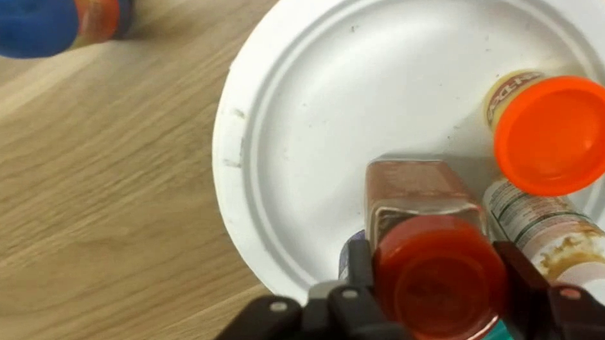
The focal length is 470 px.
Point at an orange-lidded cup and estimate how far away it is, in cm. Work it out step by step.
Position in the image: (556, 135)
Edge pixels: (547, 196), (558, 76)
Size in pixels = sqrt((558 - 547)**2 + (196 - 76)**2) = 121 px
Physical size ~ 5.0 cm
Depth = focal length * physical size / size in pixels = 470 * 5.0 / 121 = 19.4 cm
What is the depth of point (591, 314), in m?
0.117
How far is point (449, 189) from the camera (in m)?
0.180
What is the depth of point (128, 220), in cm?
27.3
